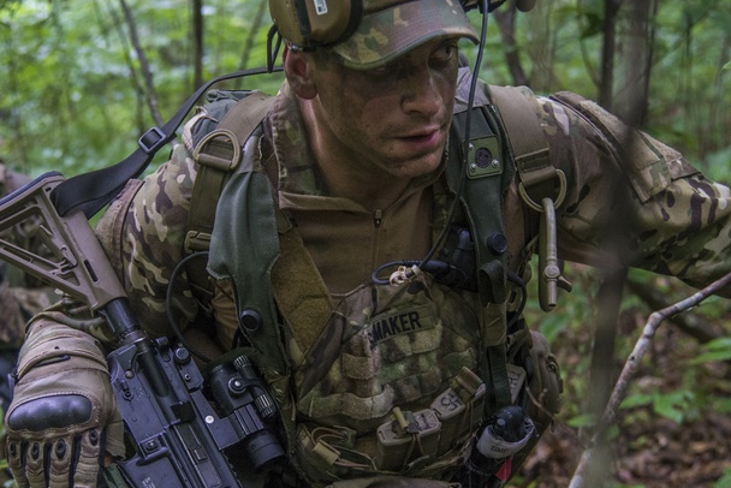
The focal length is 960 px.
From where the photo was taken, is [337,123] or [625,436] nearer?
[337,123]

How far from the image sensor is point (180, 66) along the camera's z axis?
867 centimetres

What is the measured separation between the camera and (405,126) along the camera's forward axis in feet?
8.08

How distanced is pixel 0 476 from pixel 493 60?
3670 millimetres

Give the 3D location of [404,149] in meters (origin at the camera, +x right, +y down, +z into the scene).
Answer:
(0.10, -0.24, 2.47)

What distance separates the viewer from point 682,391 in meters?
4.03

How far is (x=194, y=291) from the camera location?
2.90 m

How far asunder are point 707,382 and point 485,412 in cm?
217

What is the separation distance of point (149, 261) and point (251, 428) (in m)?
0.59

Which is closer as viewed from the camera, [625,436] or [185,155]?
[185,155]

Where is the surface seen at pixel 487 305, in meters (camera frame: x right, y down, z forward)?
(0.34, 0.17, 2.69)

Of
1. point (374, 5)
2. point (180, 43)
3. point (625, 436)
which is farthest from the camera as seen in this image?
point (180, 43)

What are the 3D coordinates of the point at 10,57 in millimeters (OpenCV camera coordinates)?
(-2541, -1340, 6751)

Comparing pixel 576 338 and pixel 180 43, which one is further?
pixel 180 43

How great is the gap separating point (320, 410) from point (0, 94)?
640 cm

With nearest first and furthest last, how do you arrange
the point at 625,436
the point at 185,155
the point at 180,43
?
the point at 185,155 < the point at 625,436 < the point at 180,43

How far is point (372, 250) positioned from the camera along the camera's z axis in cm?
278

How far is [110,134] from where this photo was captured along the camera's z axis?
26.4 feet

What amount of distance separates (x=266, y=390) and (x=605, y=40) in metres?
1.85

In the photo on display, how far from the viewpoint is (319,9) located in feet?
7.74

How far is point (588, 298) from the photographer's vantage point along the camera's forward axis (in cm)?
431

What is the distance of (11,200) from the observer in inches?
111

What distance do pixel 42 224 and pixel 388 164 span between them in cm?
112
